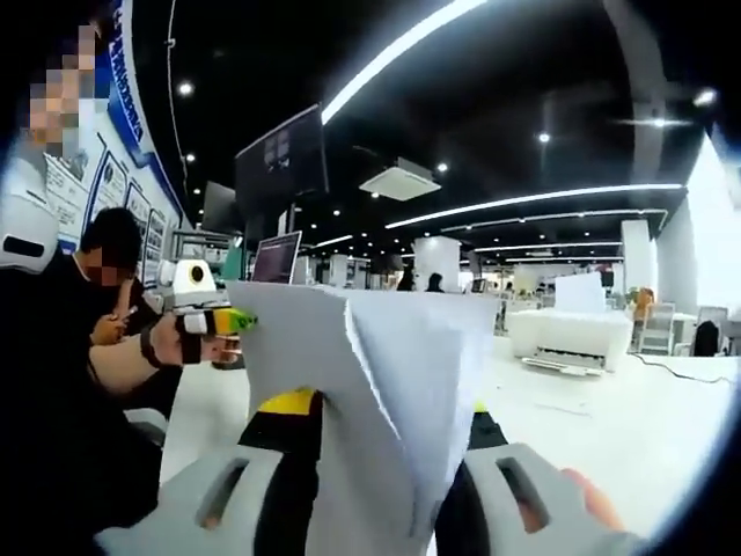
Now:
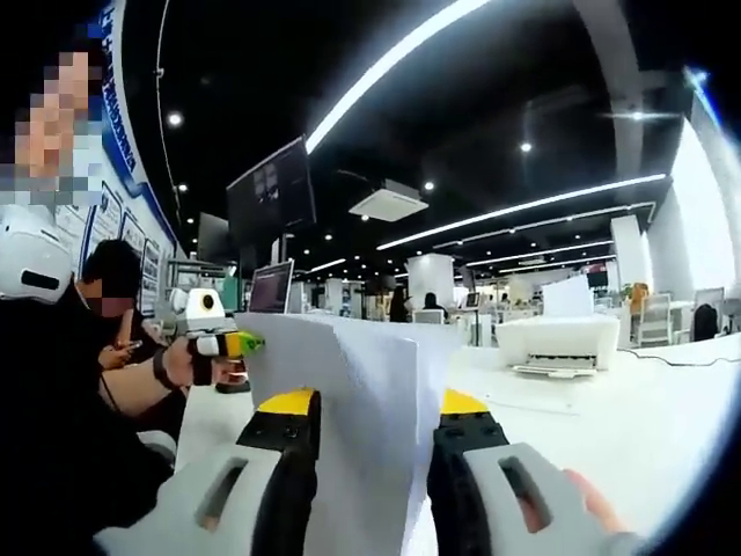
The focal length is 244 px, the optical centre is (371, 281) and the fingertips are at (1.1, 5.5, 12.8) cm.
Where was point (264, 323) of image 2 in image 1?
[269, 294]
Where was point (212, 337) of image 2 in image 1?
[200, 314]
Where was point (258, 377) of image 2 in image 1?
[253, 357]
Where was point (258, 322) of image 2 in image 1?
[262, 293]
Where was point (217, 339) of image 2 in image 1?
[205, 317]
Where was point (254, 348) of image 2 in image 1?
[245, 326]
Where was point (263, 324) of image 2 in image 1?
[267, 296]
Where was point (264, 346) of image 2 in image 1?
[257, 325]
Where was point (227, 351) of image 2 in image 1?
[216, 329]
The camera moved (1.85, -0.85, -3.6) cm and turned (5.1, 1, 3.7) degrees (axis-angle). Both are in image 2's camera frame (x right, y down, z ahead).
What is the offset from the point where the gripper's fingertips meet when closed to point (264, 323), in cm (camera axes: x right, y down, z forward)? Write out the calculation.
Match in image 1: (269, 294)
Lens distortion: small
With the camera's turn undone = (269, 294) rotated by (-5.1, -1, -3.7) degrees = (265, 323)
Disparity in x = 265 - 264 = 1 px, too small to triangulate
Estimated depth ≈ 24.4 cm
Right of the camera ≈ -11.6 cm
Down from the camera ≈ 4.6 cm
From the fingertips = (right, down, depth) - fingertips = (-11.6, 4.6, 24.4) - (1.1, 5.5, 12.8) = (-12.7, -0.9, 11.6) cm
Between the fingers? no
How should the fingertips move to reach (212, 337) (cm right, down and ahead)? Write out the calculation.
Match in image 1: (200, 314)
Lens distortion: too large to triangulate
Estimated depth ≈ 25.1 cm
Right of the camera ≈ -19.8 cm
Down from the camera ≈ 7.0 cm
From the fingertips = (right, down, depth) - fingertips = (-19.8, 7.0, 25.1) - (1.1, 5.5, 12.8) = (-20.9, 1.5, 12.3) cm
Between the fingers? no
